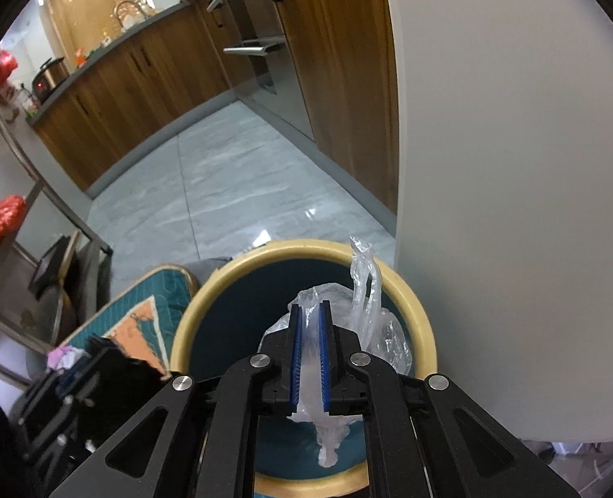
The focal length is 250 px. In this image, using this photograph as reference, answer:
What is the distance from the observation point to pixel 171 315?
0.297 meters

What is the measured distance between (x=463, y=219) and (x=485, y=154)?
0.054 meters

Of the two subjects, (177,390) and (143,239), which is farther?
(143,239)

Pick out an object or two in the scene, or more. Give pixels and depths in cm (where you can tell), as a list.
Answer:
- white wall (518,184): 8.9 cm
- grey tiled floor (231,184): 82.2 cm
- clear plastic bag (379,319)
- round bin (420,319): 19.3 cm

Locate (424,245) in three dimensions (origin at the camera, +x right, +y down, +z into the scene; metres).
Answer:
(0.106, -0.003, 0.210)

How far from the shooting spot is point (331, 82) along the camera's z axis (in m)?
0.378

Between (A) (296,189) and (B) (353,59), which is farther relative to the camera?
(A) (296,189)

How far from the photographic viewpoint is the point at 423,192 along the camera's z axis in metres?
0.171

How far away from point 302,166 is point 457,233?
68.1 centimetres

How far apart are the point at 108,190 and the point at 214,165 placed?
958 mm

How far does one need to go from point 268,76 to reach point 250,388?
811mm

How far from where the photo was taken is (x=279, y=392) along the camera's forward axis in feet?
0.224

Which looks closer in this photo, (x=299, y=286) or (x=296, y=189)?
(x=299, y=286)

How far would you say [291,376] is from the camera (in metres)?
0.074

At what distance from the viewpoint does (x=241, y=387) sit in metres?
0.065

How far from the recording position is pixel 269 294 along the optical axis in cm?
30.6

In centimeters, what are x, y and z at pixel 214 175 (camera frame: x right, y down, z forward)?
(-35.1, -28.1, 89.0)

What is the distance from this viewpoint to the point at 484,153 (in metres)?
0.100
